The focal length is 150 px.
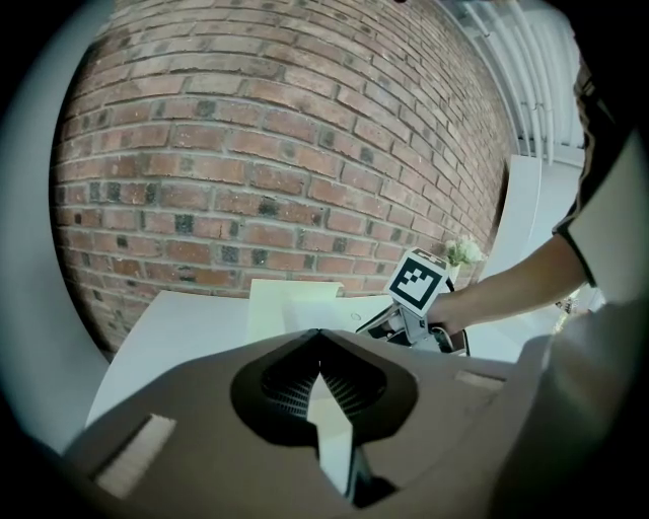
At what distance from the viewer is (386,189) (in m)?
0.381

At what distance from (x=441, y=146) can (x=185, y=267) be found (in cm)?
85.6

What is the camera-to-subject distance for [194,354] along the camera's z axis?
18.7cm

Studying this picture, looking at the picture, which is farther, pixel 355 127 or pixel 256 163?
pixel 355 127

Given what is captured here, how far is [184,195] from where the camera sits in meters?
0.229

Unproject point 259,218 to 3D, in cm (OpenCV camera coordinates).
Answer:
(-13.2, -8.3, 30.4)

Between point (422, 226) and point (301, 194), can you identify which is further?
point (422, 226)

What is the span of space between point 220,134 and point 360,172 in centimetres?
31.6

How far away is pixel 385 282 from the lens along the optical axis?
530 millimetres

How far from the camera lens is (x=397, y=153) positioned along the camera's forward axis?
0.348 m

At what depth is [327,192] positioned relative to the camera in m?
0.331

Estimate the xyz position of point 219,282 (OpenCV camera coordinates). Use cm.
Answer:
(-24.4, 5.9, 32.3)

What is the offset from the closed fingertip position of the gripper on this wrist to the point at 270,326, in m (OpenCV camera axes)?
(-0.096, 0.066, 0.132)

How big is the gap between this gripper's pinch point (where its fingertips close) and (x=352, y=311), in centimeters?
33.5

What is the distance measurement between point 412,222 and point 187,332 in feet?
2.181

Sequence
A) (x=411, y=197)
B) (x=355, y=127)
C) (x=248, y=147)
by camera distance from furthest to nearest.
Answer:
1. (x=411, y=197)
2. (x=355, y=127)
3. (x=248, y=147)

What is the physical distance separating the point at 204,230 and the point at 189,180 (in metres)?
0.106

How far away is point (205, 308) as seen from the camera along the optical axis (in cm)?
28.8

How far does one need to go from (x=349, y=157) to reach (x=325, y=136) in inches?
2.91

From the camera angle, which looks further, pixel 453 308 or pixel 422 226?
pixel 422 226

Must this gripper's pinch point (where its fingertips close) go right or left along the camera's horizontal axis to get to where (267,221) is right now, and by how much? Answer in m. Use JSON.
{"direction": "left", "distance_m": 0.125}

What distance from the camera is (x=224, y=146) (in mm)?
224

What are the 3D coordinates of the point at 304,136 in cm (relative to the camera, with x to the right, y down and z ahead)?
(-3.5, -25.2, 26.7)

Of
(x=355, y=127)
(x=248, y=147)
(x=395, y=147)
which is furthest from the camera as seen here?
(x=395, y=147)

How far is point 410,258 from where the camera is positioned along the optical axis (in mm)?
187

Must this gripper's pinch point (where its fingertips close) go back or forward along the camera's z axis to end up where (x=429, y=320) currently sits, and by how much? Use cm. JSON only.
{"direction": "forward", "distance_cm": 7.5}

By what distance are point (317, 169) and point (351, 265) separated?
26.9cm
